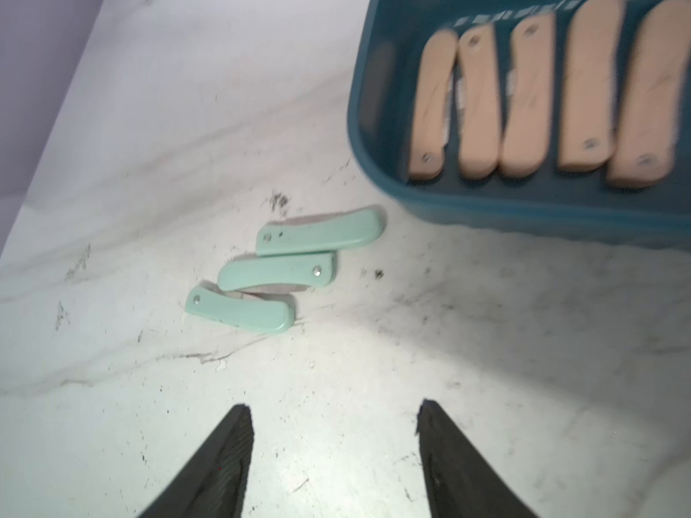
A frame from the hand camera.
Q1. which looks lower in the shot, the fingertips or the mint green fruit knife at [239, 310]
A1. The fingertips.

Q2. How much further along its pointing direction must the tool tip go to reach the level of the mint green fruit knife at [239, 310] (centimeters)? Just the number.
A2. 11.7

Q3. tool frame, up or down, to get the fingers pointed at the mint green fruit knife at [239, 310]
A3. down

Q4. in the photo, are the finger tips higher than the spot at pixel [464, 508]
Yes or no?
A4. Yes.

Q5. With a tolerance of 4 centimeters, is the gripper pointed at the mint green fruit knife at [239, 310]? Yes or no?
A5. No.

